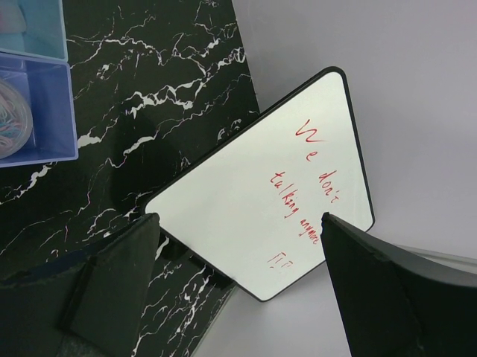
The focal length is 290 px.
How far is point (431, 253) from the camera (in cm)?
58.7
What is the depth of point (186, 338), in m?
0.47
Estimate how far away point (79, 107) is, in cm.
30.1
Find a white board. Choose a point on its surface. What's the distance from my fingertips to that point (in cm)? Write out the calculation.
Where the fingertips would meet: pixel (237, 219), depth ≈ 14.9 cm
White board: pixel (247, 208), depth ≈ 42.2 cm
Ahead = object depth − fingertip depth = 42.2 − 14.9 = 27.3 cm
Right of the fingertips ≈ 1.1 cm
Down from the fingertips ≈ 2.0 cm
Total distance = √(ahead² + right² + down²) = √(27.3² + 1.1² + 2.0²) = 27.4 cm
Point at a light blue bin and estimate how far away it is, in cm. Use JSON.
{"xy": [43, 40], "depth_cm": 23.5}
